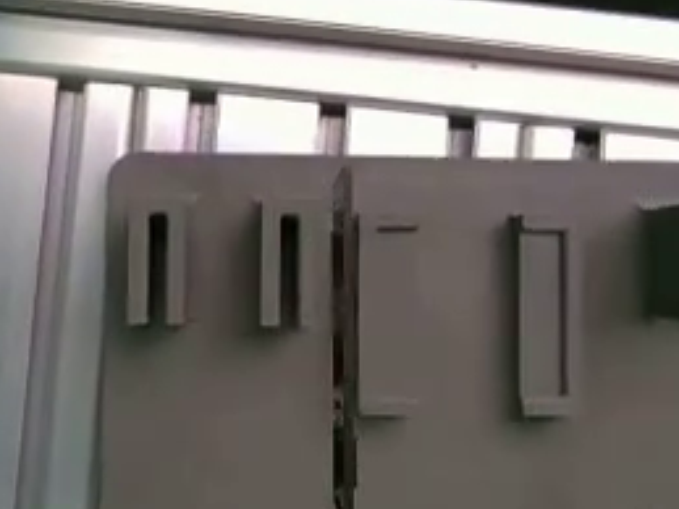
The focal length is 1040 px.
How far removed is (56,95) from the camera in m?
0.304

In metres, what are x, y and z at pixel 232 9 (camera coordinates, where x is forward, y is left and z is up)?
(0.309, 0.032, 0.074)

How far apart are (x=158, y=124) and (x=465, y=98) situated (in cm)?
9.3

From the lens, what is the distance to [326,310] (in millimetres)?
307

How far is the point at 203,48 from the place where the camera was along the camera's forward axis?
1.014 feet

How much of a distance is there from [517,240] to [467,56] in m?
0.059

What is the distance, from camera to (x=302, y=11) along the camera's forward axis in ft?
1.022

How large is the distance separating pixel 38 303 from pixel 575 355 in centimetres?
15.7

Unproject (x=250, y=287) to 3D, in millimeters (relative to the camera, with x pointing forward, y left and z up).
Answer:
(304, 26, -9)

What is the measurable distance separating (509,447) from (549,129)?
97mm

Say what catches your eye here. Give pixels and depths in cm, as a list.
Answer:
- grey moulded tray (216, 476): 30.3 cm

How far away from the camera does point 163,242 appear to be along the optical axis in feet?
0.938

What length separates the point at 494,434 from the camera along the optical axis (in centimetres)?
31.3

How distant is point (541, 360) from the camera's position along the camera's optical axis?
305 millimetres

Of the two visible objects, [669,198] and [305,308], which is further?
[669,198]

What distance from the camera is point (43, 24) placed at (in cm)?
30.4
